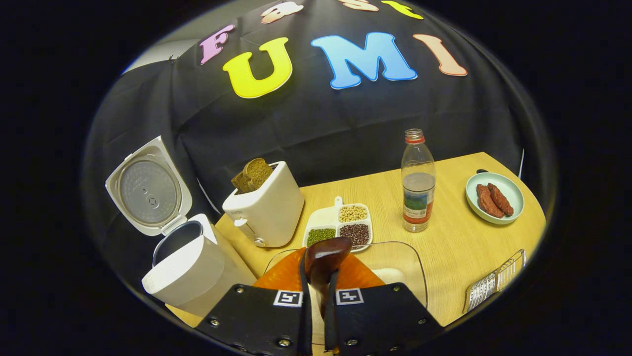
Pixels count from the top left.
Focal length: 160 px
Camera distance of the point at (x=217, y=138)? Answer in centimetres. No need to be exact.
~63 centimetres
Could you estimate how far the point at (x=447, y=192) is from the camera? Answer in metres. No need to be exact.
~0.34 metres
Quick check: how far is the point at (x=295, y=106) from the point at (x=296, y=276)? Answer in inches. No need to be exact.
~24 inches
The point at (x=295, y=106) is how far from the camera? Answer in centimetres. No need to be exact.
~55 centimetres
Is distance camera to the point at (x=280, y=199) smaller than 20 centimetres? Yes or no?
no
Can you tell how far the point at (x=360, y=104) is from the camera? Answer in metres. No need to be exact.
~0.51 metres
